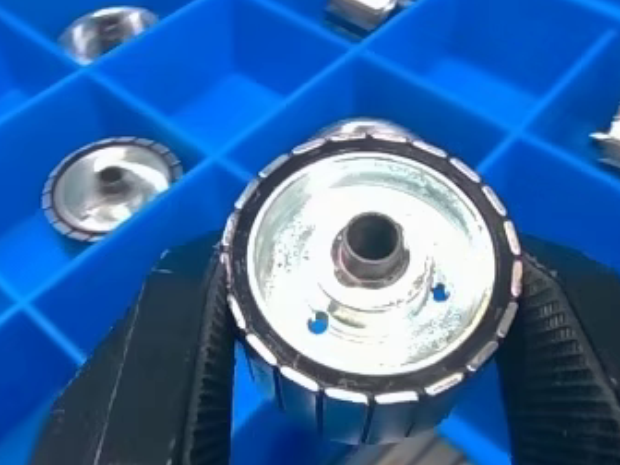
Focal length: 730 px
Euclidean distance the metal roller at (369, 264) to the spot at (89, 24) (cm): 18.5
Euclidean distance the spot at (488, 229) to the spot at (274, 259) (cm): 2.6
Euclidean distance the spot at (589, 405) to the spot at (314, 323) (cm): 2.9
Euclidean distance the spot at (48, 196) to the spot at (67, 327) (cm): 4.4
